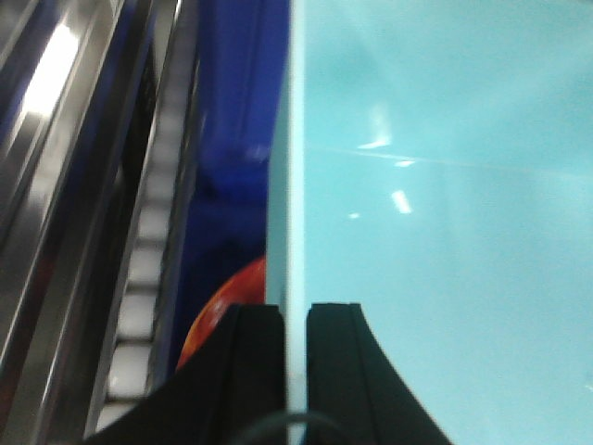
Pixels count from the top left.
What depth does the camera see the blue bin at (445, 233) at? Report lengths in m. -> approximately 0.237 m
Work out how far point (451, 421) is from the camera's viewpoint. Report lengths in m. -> approximately 0.211 m
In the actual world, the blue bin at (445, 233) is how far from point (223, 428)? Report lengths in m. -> approximately 0.190 m
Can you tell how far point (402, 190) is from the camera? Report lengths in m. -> approximately 0.250 m
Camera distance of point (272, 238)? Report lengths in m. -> approximately 0.171 m
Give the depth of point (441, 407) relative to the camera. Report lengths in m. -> approximately 0.211 m
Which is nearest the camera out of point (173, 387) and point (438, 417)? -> point (173, 387)
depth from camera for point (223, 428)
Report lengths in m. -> approximately 0.073 m
